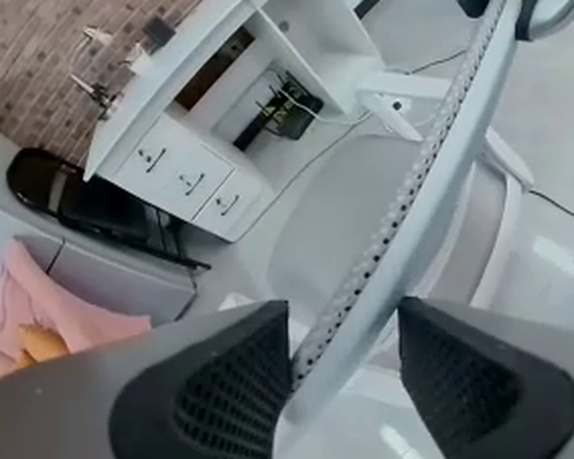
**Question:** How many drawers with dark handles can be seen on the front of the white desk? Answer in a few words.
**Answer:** Three drawers.

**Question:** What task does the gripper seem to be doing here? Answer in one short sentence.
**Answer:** It seems to be gripping or moving a white chair by the edge of its perforated back.

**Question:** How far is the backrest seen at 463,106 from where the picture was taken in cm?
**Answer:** 9.8

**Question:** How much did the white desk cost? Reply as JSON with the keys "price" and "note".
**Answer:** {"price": null, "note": "The photo can't show what the desk cost."}

